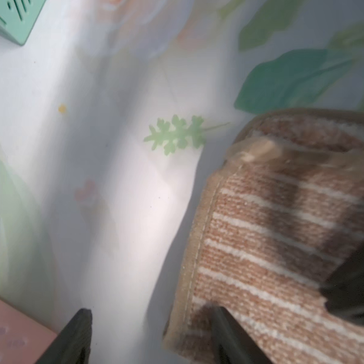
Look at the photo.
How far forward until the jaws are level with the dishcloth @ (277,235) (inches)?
0.5
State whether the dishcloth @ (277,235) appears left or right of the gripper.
right
